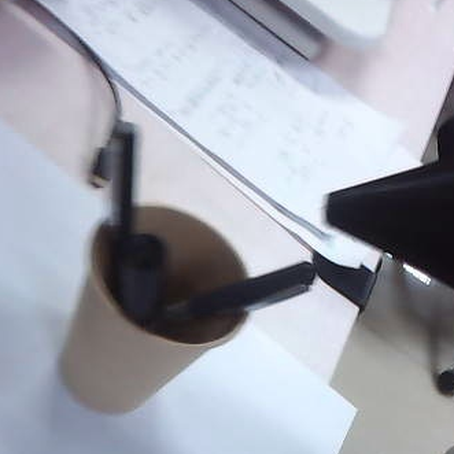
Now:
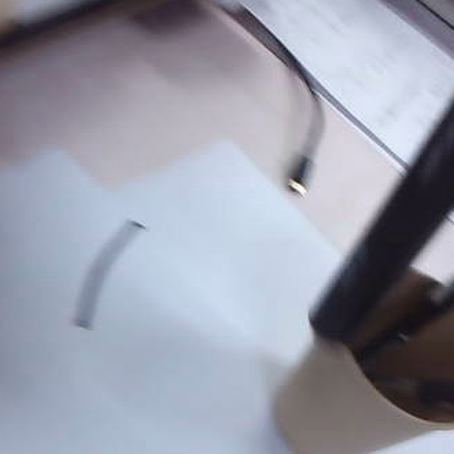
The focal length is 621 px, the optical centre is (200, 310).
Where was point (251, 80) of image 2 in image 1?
[46, 74]
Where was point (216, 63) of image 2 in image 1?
[4, 55]
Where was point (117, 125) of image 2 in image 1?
out of view
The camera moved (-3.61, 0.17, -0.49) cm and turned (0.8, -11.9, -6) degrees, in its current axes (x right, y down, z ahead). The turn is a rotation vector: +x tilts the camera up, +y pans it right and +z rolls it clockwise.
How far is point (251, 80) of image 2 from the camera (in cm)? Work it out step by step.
In image 1: (46, 74)
Lens distortion: small
Corrected for the turn = (46, 74) rotated by (-0.8, 11.9, 6) degrees = (202, 82)
Shift in x = 202 - 251 = -49 px
Pixels from centre = 202 - 200 = 2 px
Depth = (focal length · move right - pixels from centre · move ahead) / shift = (621 · (-3.61) - 2 · (-0.49)) / (-49) = (-2241.81 - (-0.98)) / (-49) = -2240.83 / (-49) = 45.7 cm
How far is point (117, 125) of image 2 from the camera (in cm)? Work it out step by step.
In image 1: out of view, so can't triangulate
Estimated depth ≈ 39.4 cm
